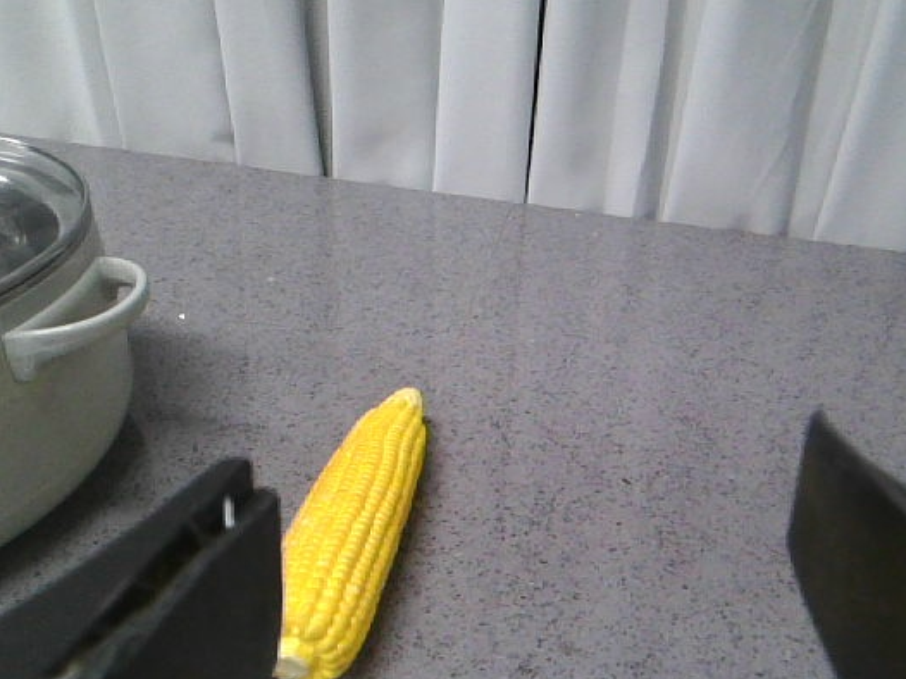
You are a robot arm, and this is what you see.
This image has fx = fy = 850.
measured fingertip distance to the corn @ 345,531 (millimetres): 282
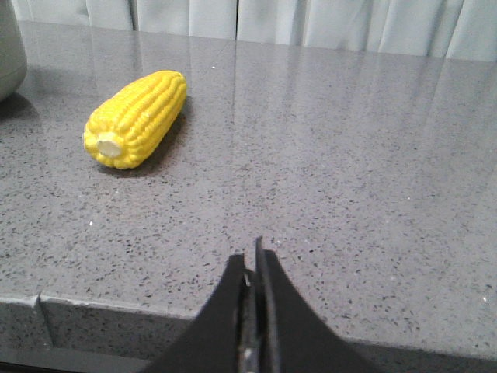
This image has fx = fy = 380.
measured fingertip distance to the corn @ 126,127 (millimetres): 188
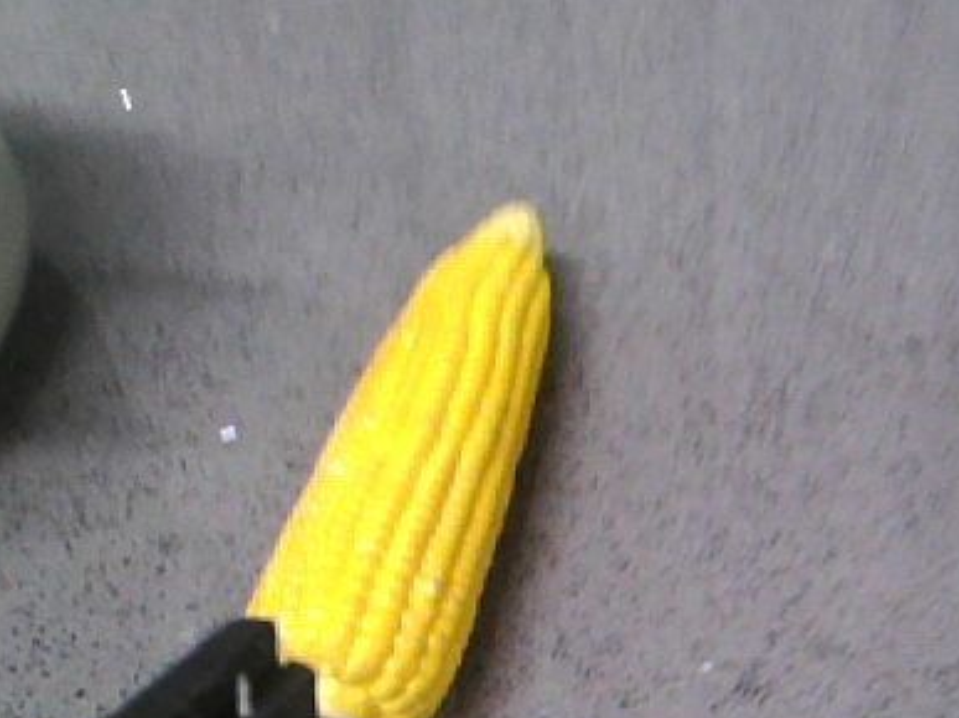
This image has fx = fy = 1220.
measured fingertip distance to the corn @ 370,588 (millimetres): 176
